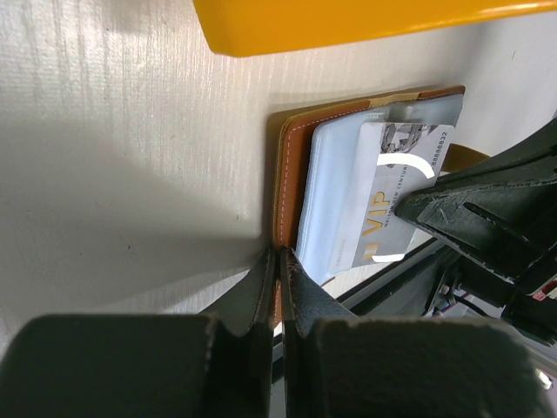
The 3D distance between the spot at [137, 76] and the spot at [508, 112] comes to 34 cm.
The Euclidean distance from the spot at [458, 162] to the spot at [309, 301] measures 18 cm.
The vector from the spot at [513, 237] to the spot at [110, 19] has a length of 20 cm.
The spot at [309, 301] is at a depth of 8 cm.
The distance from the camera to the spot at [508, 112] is 31 cm.
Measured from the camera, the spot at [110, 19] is 7 cm away.
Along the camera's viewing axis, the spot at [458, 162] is 22 cm out.
